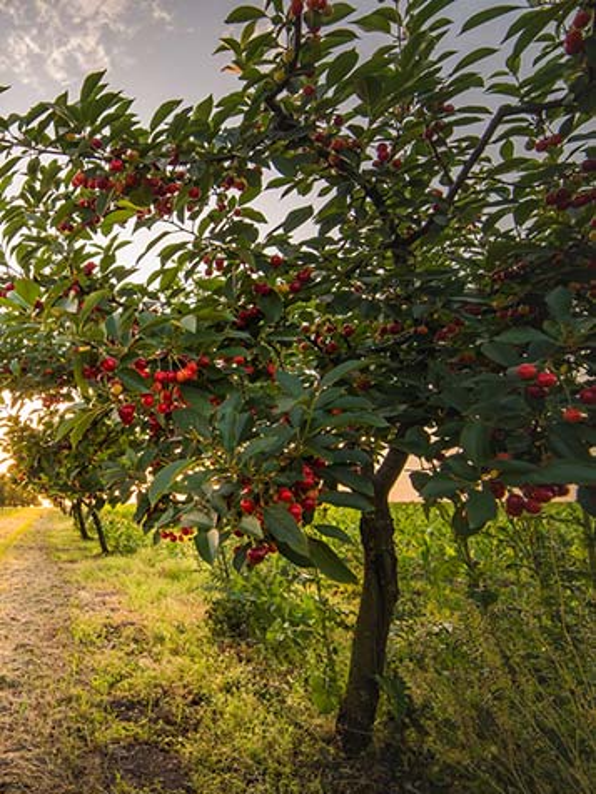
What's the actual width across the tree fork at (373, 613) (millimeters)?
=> About 97 millimeters, judging by the image.
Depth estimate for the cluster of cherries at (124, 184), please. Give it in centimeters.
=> About 133.4 centimeters.
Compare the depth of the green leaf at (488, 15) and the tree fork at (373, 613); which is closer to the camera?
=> the green leaf
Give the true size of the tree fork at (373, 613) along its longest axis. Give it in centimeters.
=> 89.2 centimeters.
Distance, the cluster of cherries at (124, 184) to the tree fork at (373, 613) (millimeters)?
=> It's about 1354 millimeters.
